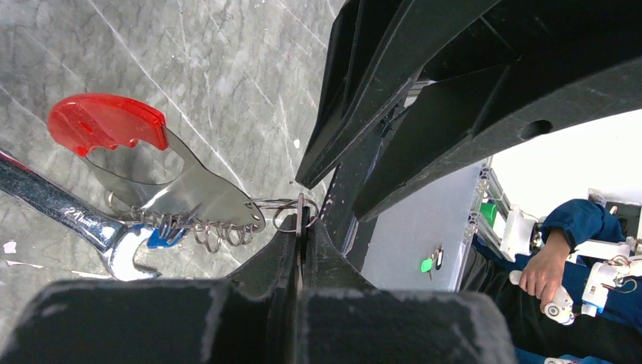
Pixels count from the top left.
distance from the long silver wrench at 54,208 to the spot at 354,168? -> 31.7cm
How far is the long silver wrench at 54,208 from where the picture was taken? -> 20.7cm
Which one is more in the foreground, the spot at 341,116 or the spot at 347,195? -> the spot at 341,116
